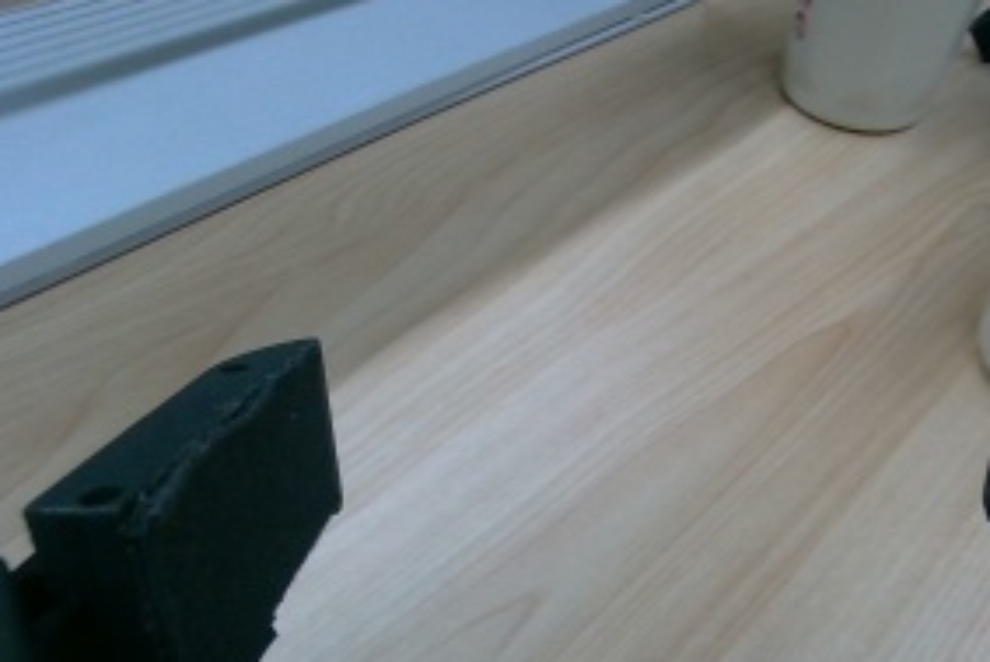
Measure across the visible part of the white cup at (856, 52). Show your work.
Actual size ~ 6.9 cm
Opposite edges: (788, 52), (956, 52)
Size in the image = 956 - 788 = 168 px
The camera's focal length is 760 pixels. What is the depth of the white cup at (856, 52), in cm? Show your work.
Depth = focal length * actual size / size in the image = 760 * 6.9 / 168 = 31.2 cm
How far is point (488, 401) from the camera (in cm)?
22.3
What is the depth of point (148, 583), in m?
0.065
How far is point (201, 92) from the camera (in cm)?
28.6
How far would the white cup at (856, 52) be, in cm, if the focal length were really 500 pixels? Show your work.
Depth = focal length * actual size / size in the image = 500 * 6.9 / 168 = 20.5 cm
